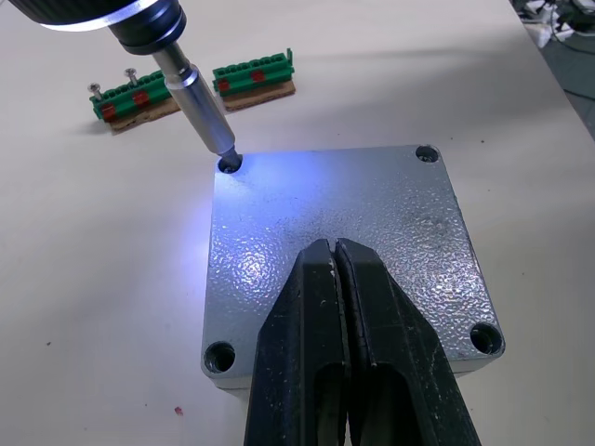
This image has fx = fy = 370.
In camera coordinates, the spot at (558,24) has a depth of 114.5 cm.
The estimated depth of the spot at (230,107) from the camera is 20.3 cm.
In this photo, of the spot at (231,112) and the spot at (163,339), the more distant one is the spot at (231,112).
Of the pair the spot at (304,96) and the spot at (359,151), the one farther out is the spot at (304,96).
The estimated depth of the spot at (9,250) from the camera is 15.8 cm.
